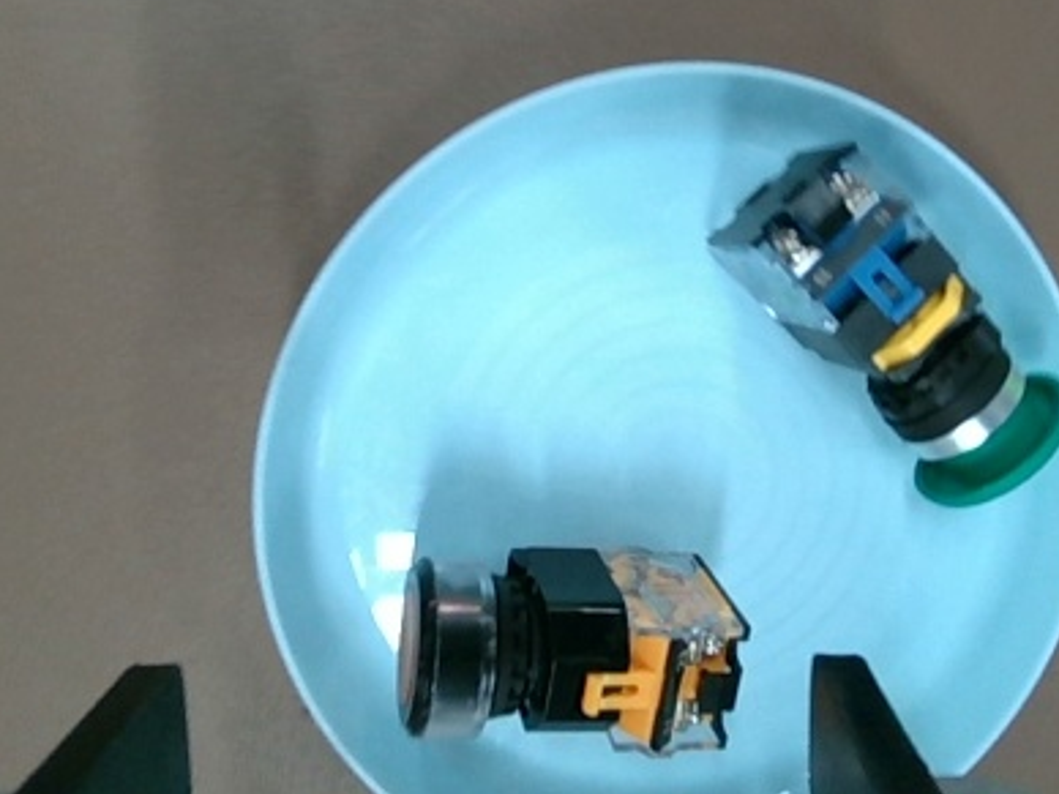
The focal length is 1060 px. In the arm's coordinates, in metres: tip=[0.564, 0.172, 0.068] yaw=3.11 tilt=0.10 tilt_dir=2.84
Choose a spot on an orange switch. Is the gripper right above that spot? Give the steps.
Orange switch: at (579, 648)
Where the gripper would land: (495, 566)
Offset right in the image ~ 0.015 m
Offset up in the image ~ -0.014 m
Image right, in the arm's axes = (cos(yaw), sin(yaw)) = (cos(3.11), sin(3.11)) = (-1.000, 0.032)
Image up, in the arm's axes = (-sin(yaw), cos(yaw)) = (-0.032, -1.000)
Move = offset right * image right + offset up * image up = 0.015 * (-1.000, 0.032) + (-0.014) * (-0.032, -1.000) = (-0.015, 0.014) m
Target = tip + move = (0.564, 0.172) + (-0.015, 0.014) = (0.549, 0.186) m
Length of the move = sqrt((-0.015)**2 + 0.014**2) = 0.021 m
Lined up (within 0.02 m)? 0.021 >= 0.02, so no
